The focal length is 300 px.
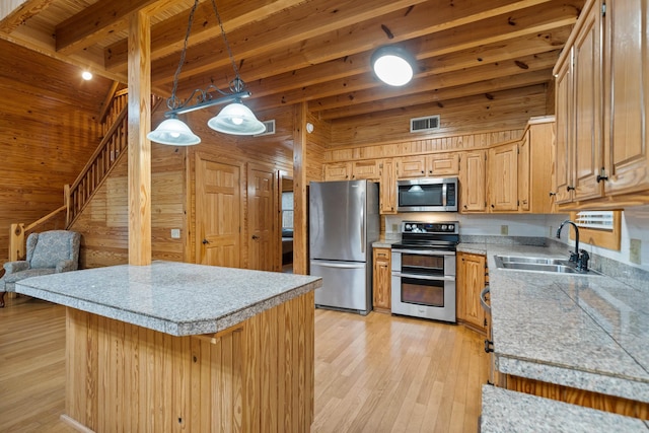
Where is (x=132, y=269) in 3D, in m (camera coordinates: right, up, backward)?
(-1.29, -0.35, -2.04)

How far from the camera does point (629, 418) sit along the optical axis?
26.2 inches

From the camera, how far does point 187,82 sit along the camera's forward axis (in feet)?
12.9

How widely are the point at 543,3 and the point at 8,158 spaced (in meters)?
7.20

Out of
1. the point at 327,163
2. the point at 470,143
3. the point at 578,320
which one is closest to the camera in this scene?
the point at 578,320

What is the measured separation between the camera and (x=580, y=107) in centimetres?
147

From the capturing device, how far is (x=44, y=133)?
5266 mm

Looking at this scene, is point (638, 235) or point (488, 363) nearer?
point (638, 235)

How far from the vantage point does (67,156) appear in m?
5.59

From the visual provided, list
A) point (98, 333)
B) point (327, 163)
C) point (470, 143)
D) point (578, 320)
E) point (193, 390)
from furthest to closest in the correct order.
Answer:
point (327, 163)
point (470, 143)
point (98, 333)
point (193, 390)
point (578, 320)

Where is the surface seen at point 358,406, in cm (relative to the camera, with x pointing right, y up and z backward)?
(23, -131, -209)

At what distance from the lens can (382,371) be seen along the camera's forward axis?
8.30 feet

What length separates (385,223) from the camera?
176 inches

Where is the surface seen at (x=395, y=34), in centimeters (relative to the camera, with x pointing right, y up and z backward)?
(61, 154, -258)

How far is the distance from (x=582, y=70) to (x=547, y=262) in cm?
168

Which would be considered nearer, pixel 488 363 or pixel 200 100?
pixel 200 100

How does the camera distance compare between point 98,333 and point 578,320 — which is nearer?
point 578,320

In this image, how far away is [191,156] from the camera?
3916 millimetres

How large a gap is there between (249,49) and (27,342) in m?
3.66

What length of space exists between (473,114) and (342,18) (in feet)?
8.24

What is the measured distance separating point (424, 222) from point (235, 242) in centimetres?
283

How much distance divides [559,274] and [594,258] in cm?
46

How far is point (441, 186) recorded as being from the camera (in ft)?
12.5
